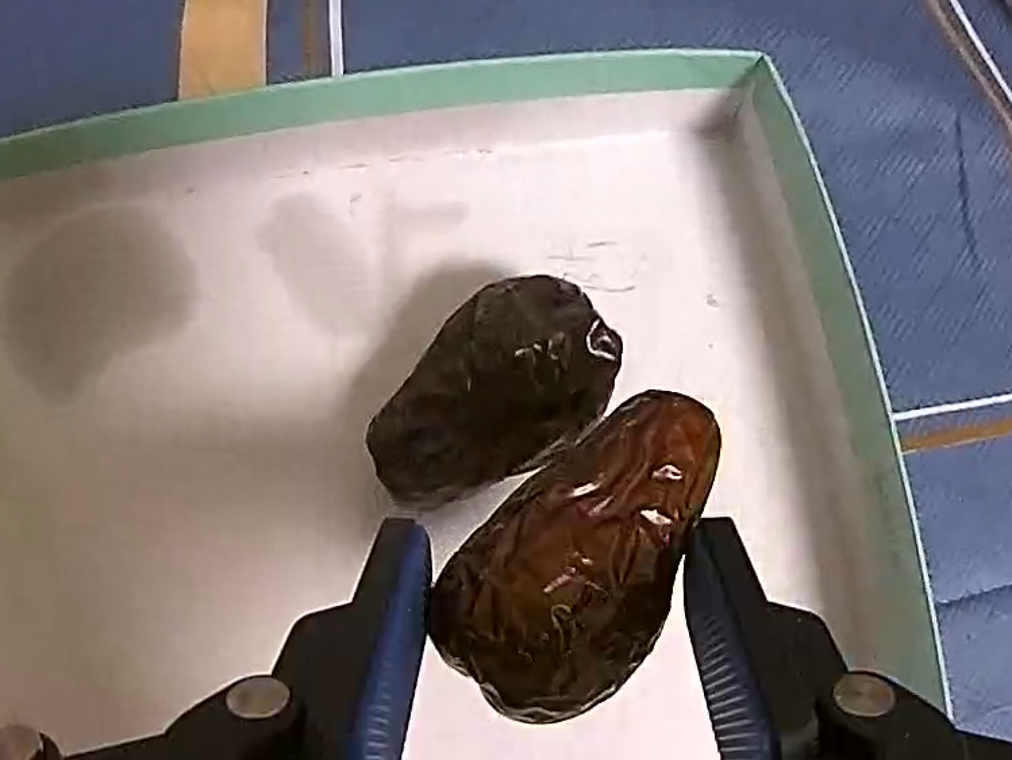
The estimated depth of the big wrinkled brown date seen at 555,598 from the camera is ten centimetres.
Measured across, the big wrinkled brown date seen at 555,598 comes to three centimetres.
